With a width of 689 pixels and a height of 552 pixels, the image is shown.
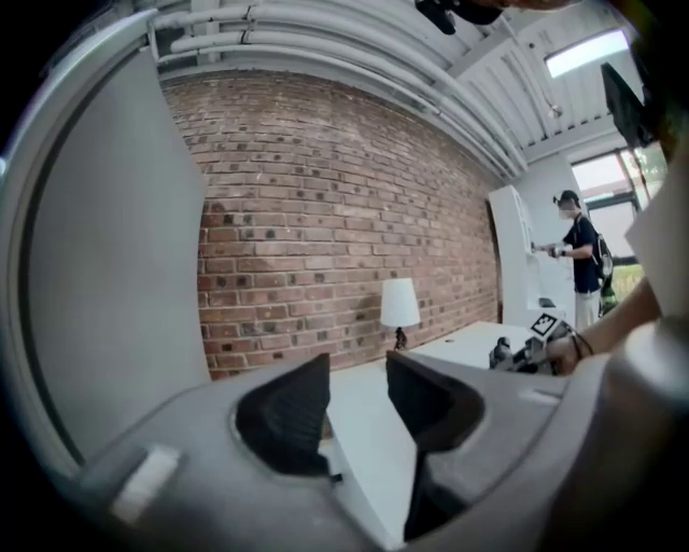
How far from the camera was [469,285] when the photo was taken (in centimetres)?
103.8

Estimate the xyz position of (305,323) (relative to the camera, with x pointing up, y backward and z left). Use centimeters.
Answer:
(-20.0, -59.6, 17.5)

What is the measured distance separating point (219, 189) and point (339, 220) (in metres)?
0.514

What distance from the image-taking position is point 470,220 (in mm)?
1113

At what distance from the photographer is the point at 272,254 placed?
22.39 inches

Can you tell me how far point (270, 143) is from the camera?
573mm

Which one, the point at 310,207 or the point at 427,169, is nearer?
the point at 310,207

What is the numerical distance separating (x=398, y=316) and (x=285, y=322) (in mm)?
416

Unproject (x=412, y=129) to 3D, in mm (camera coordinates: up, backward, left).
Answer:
(1071, -948, -465)

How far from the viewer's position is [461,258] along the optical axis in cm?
101.0

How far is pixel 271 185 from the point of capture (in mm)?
576

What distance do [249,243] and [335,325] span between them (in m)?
0.460

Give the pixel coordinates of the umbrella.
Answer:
[501, 353]

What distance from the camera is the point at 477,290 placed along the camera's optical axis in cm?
108.0

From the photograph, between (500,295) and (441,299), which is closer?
(441,299)

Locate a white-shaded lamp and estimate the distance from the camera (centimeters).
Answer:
(401, 306), 56.8 centimeters

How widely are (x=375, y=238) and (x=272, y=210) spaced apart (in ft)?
1.497

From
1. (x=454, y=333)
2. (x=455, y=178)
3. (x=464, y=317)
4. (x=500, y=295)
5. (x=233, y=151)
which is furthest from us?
(x=500, y=295)

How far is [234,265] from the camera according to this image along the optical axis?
1.678 ft
